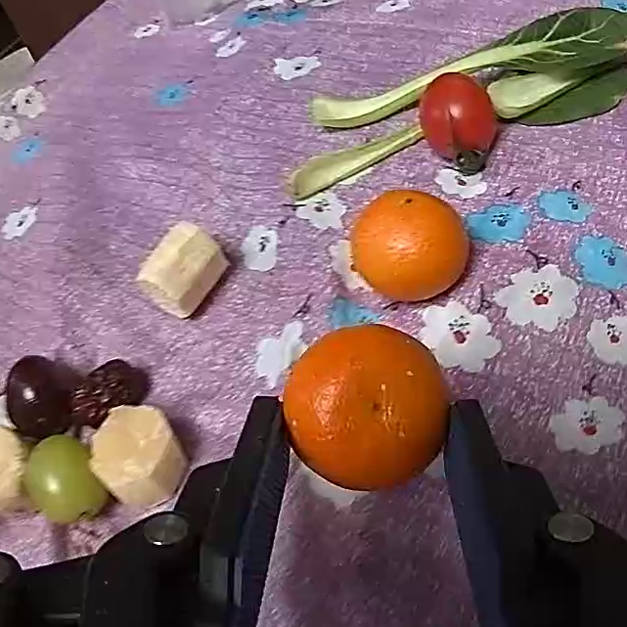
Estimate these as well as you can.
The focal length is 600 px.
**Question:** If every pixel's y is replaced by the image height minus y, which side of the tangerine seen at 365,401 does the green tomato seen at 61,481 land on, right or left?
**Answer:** left

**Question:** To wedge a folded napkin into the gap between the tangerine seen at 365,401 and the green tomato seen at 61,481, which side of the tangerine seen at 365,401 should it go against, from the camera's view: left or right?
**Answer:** left

